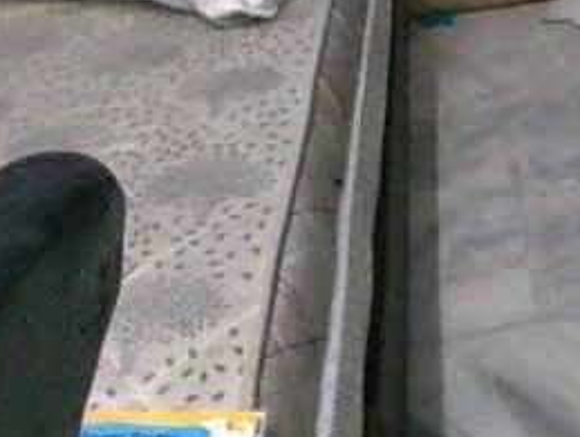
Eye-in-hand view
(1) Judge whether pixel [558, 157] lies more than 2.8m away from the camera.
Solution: no
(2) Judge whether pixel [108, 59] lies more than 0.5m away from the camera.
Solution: yes
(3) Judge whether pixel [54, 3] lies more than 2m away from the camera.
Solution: no
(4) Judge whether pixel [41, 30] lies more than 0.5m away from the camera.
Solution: yes
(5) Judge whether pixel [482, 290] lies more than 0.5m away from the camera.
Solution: yes
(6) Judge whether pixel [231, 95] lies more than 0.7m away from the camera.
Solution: yes
